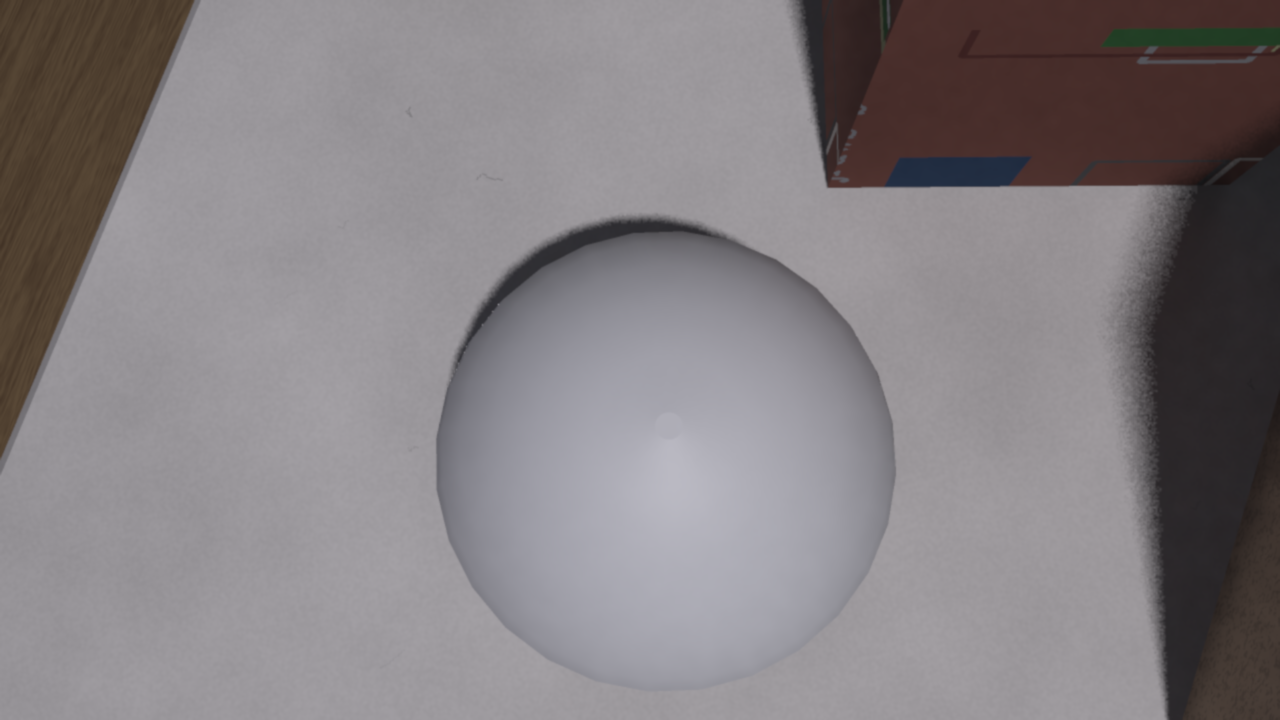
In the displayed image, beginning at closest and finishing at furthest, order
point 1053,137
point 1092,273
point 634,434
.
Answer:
point 634,434 → point 1053,137 → point 1092,273

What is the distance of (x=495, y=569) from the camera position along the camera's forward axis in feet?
0.640

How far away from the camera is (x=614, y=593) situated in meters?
0.186

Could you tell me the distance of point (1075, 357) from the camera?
252 mm

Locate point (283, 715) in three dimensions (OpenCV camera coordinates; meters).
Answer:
(-0.059, 0.058, 0.241)

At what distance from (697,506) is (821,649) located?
71 millimetres

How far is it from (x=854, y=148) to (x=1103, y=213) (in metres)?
0.052

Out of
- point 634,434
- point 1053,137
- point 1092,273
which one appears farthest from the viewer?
point 1092,273

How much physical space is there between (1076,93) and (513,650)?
0.410 ft

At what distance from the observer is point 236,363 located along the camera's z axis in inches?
9.94

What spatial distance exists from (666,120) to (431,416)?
67 millimetres

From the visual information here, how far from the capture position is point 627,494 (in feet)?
0.598

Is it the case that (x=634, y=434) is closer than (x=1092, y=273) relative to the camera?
Yes

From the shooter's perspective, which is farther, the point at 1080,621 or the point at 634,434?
the point at 1080,621

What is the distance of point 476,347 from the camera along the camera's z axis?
0.668 feet

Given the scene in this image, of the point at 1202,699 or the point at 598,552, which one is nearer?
the point at 598,552

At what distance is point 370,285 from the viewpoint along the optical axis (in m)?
0.255

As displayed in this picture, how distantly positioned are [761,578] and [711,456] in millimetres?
18

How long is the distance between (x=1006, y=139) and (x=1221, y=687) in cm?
9.2

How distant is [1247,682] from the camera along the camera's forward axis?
0.723 feet

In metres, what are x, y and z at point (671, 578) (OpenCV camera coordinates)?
(0.004, 0.028, 0.185)

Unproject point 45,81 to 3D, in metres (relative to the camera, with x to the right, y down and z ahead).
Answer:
(-0.492, -0.231, 1.214)

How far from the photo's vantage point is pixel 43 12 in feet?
4.020
